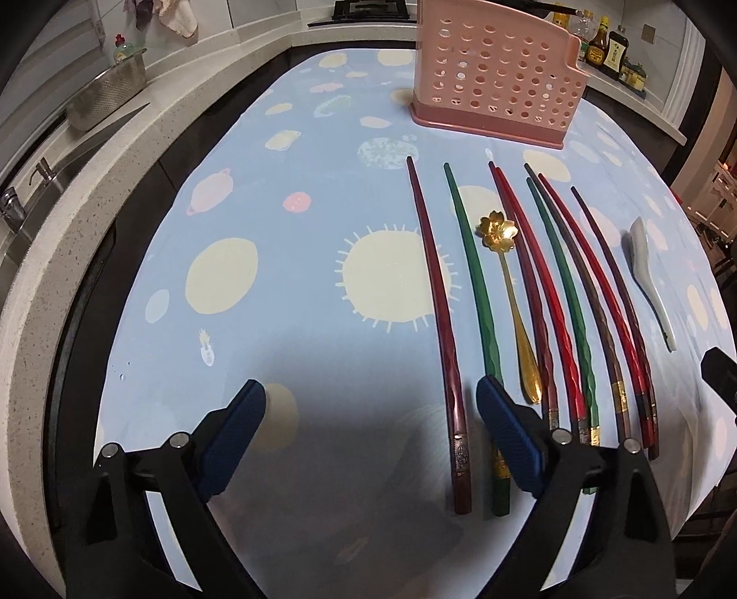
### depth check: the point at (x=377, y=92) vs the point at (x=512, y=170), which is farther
the point at (x=377, y=92)

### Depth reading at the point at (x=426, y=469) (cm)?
about 11.0 cm

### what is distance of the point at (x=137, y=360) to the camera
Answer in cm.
about 13.3 cm

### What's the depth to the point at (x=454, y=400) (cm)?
about 12.4 cm

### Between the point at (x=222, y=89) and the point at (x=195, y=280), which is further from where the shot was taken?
the point at (x=222, y=89)

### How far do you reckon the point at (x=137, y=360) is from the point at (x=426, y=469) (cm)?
about 17.8 cm

